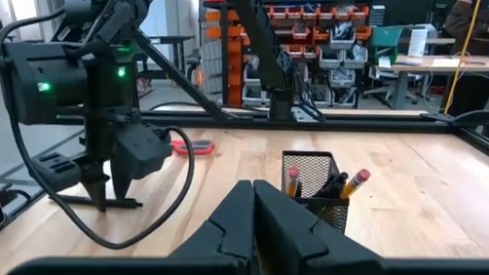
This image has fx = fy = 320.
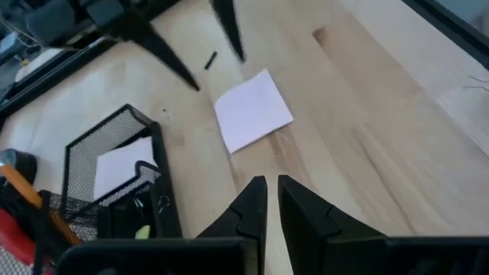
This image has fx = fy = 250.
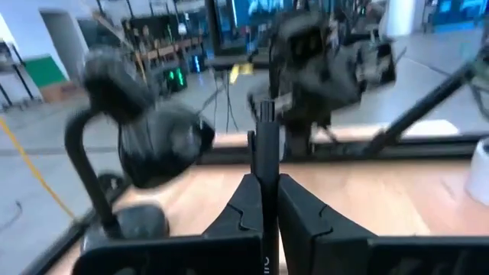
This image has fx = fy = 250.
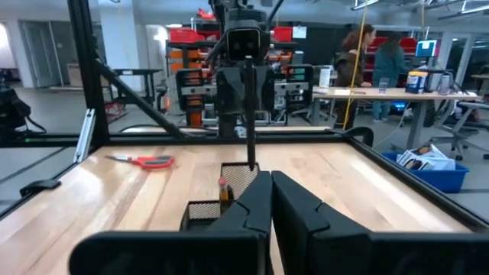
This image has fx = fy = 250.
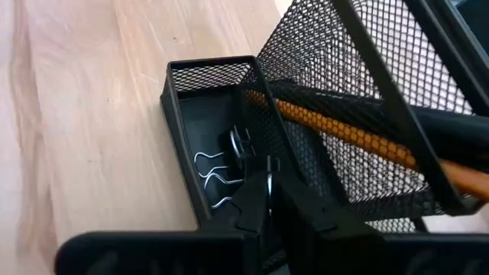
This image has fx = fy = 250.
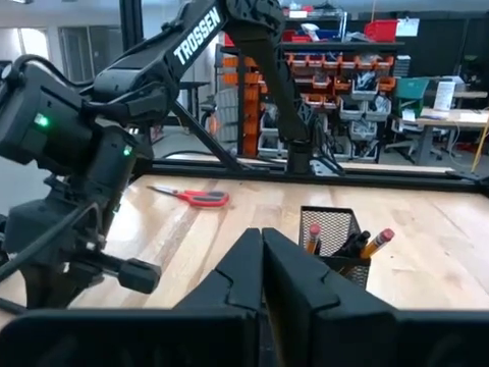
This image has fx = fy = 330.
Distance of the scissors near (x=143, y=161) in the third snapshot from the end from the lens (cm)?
Its depth is about 58.2 centimetres.
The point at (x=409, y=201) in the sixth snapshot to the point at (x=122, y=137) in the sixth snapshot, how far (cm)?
About 54.4 centimetres.
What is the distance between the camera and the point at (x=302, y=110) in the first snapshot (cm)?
76.6 centimetres, roughly.
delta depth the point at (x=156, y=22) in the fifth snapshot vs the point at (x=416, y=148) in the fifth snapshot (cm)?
8.8 centimetres behind.
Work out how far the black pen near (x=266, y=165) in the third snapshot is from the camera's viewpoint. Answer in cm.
Depth: 10.0 centimetres.
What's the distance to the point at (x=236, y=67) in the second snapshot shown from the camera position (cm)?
The point at (x=236, y=67) in the second snapshot shown sits about 30.7 centimetres away.
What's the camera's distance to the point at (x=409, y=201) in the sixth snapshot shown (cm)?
Somewhere near 63.4 centimetres.
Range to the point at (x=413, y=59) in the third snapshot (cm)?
Somewhere near 383.2 centimetres.
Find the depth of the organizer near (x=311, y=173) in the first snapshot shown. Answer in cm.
I'd say 34.7 centimetres.
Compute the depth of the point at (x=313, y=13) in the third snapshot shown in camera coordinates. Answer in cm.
I'd say 30.3 centimetres.
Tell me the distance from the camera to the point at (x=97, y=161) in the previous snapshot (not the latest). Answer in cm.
The point at (x=97, y=161) in the previous snapshot (not the latest) sits about 13.2 centimetres away.
